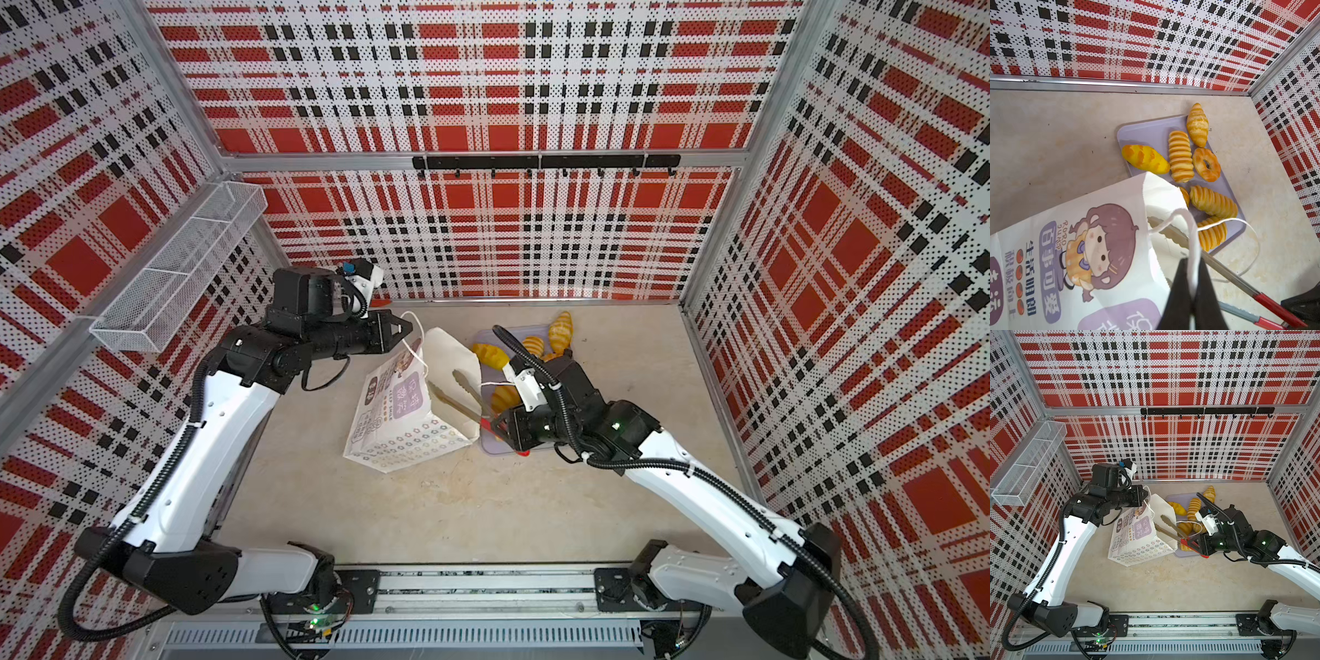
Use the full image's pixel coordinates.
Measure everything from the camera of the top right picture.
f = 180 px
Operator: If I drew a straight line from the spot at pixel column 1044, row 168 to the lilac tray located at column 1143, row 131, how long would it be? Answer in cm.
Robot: 23.9 centimeters.
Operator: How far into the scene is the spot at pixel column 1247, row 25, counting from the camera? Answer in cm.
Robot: 51.4 centimeters.
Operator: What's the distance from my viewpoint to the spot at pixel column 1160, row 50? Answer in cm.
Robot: 55.4 centimeters.
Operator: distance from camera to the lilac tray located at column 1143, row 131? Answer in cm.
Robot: 53.6 centimeters.
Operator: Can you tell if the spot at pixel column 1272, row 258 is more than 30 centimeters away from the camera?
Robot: Yes.
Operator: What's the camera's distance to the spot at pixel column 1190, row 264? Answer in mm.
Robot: 85 millimeters.
